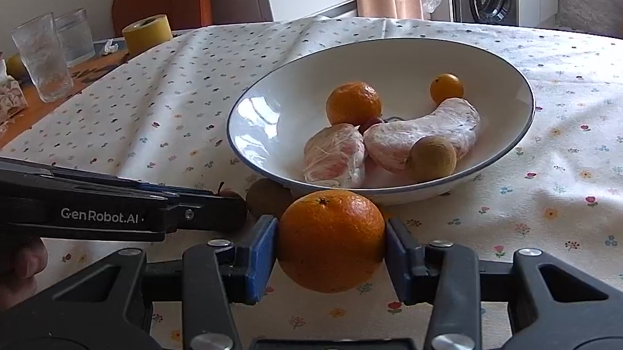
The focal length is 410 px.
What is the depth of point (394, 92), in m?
0.329
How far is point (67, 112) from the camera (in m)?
0.438
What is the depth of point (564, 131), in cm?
26.0
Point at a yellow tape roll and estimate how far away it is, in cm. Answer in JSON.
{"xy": [150, 32], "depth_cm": 59.2}
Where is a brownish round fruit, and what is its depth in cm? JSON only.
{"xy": [432, 154], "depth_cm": 20.1}
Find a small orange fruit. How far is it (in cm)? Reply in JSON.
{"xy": [331, 233], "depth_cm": 12.0}
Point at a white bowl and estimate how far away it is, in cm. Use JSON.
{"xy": [273, 119], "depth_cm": 30.4}
